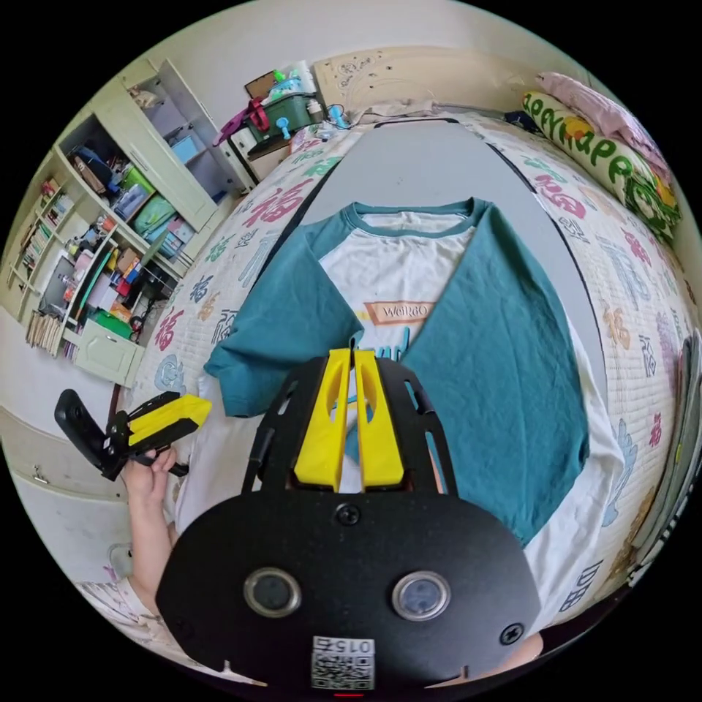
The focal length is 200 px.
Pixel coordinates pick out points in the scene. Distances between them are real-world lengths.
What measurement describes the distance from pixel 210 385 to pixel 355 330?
0.311 m

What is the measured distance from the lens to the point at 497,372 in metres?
0.212

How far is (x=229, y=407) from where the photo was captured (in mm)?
291

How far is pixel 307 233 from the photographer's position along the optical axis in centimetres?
41.3

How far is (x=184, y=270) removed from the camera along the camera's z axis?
2049 mm

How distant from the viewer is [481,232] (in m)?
0.273

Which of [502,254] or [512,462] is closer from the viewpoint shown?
[512,462]

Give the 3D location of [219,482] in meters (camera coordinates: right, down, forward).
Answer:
(-0.225, 0.209, 0.269)

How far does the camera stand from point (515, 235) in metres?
0.241

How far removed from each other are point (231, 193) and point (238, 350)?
3.654 m

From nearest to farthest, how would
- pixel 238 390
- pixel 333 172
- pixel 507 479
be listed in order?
pixel 507 479
pixel 238 390
pixel 333 172

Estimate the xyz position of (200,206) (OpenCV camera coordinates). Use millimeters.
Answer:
(-2081, -2088, 1909)

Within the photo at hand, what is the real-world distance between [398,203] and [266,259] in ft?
1.110

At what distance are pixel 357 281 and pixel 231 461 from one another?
358 mm

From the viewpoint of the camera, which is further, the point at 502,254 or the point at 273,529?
the point at 502,254

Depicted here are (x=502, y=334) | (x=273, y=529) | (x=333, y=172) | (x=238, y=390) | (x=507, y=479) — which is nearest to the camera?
(x=273, y=529)

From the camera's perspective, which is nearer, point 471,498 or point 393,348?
point 471,498

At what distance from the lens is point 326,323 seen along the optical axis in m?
0.306

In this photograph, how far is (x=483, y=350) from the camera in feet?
0.742

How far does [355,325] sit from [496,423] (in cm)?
21.9

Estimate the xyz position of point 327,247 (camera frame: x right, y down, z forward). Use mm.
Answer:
(-49, -220, 374)

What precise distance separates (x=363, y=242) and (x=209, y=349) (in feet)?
1.328

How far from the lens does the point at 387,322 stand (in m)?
0.280
